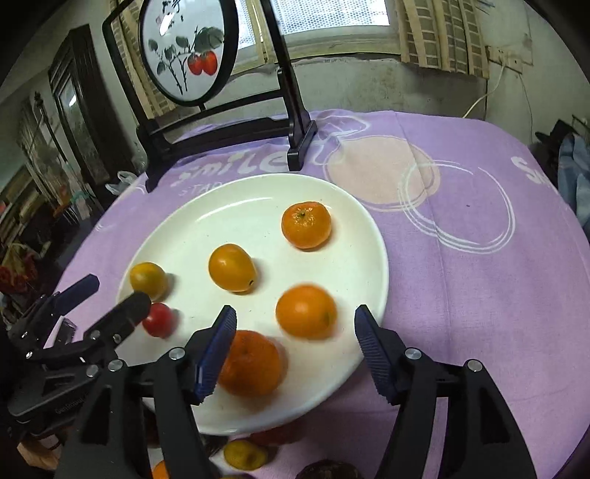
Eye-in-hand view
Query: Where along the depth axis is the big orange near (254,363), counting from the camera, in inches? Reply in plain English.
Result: The estimated depth of the big orange near (254,363) from the camera is 5 inches.
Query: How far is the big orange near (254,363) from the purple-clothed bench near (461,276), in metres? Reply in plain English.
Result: The segment joining the big orange near (254,363) and the purple-clothed bench near (461,276) has a length of 0.17 metres.
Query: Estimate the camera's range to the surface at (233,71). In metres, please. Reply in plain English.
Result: The camera is separated from the surface at (233,71) by 0.74 metres.
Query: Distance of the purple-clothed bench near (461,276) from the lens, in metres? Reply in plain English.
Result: The distance between the lens and the purple-clothed bench near (461,276) is 0.15 metres.
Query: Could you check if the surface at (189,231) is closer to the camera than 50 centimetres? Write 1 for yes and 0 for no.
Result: 1
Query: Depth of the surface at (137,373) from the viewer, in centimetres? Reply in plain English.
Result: Along the camera's viewing axis, the surface at (137,373) is 6 centimetres out.
